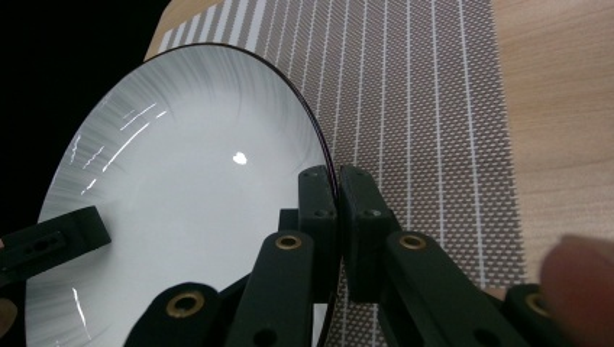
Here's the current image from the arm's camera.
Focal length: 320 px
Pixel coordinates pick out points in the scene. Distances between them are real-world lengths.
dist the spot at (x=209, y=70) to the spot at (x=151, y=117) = 49mm
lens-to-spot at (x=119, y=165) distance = 188mm
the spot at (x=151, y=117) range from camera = 182mm
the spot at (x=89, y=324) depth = 167mm
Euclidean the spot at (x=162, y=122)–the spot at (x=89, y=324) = 117mm
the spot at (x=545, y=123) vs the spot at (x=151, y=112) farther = the spot at (x=151, y=112)
